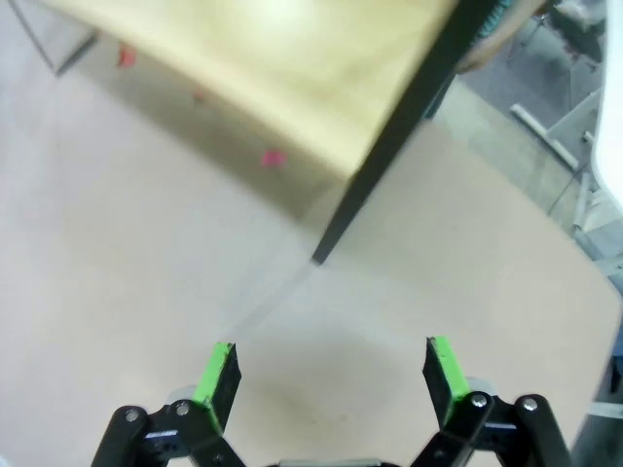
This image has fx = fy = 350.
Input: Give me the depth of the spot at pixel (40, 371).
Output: 10.3 inches
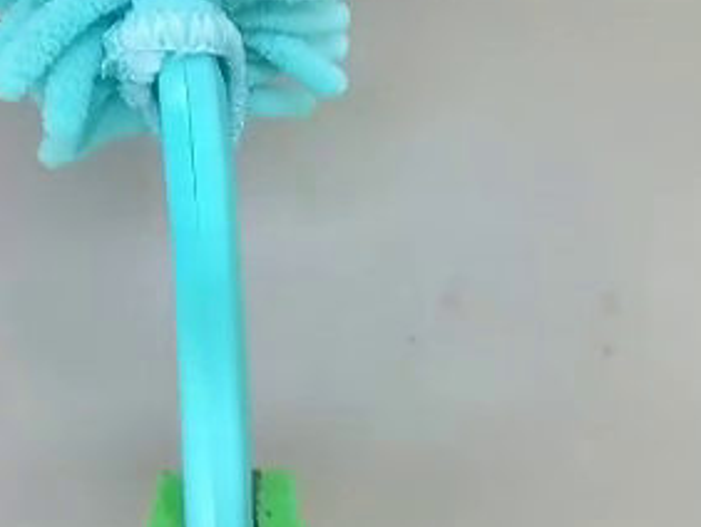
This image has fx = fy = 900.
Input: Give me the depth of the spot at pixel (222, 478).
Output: 4.6 inches
